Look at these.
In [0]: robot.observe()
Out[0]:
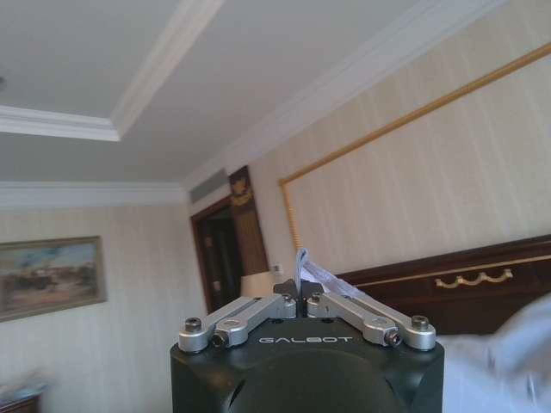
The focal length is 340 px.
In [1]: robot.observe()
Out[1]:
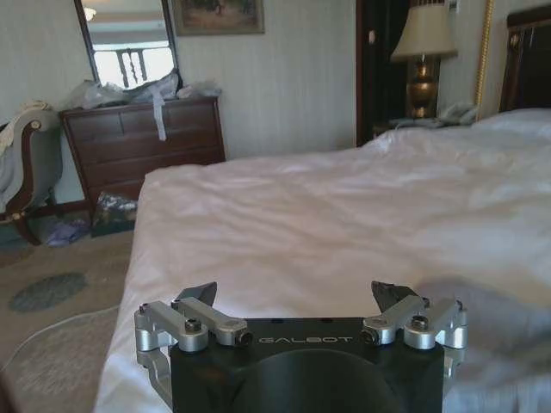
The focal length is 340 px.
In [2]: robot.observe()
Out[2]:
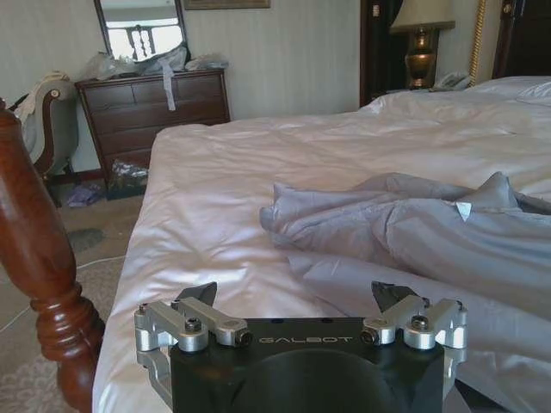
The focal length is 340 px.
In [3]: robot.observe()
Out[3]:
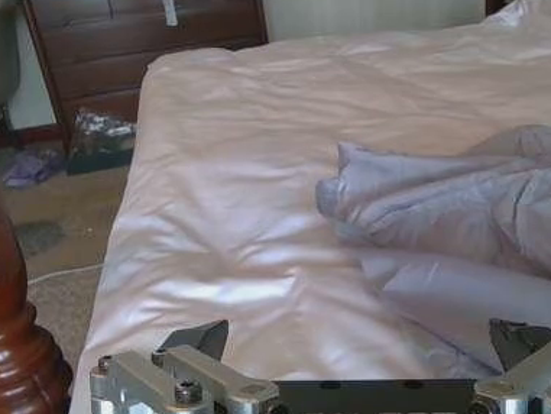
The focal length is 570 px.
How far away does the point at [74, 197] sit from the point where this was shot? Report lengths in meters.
2.56 meters
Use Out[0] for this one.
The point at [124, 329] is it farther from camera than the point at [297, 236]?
Yes
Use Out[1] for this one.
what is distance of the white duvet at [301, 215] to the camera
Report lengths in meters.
0.84 meters
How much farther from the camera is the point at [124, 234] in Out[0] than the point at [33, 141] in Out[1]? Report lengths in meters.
1.05 meters
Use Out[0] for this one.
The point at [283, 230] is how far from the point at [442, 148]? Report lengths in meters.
1.34 meters
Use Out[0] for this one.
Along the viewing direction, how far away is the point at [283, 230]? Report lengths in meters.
2.72 meters
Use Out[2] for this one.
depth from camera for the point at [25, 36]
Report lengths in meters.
2.81 meters
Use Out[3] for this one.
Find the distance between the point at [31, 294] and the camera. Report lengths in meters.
1.83 meters
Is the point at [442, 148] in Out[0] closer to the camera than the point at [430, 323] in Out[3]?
No
